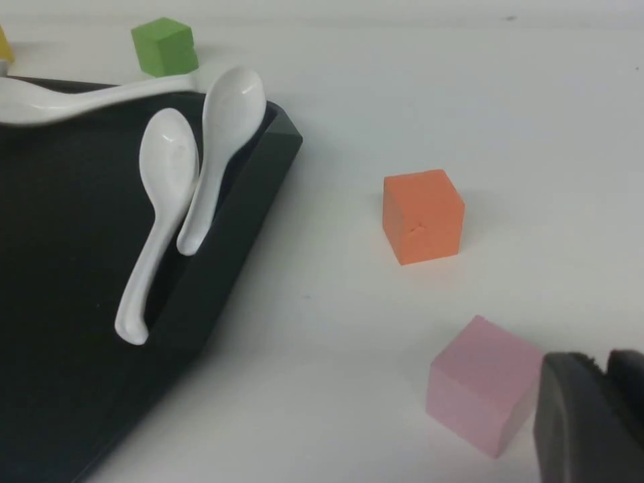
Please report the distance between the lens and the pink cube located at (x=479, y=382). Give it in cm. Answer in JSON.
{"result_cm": 22.0}
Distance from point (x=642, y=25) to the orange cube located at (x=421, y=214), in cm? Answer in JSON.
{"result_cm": 39.0}
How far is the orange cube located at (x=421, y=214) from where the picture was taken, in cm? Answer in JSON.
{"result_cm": 29.9}
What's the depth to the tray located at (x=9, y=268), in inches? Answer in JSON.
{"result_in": 13.0}
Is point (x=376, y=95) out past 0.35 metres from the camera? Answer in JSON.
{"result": true}
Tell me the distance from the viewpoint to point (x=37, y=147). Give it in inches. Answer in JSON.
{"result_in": 16.5}
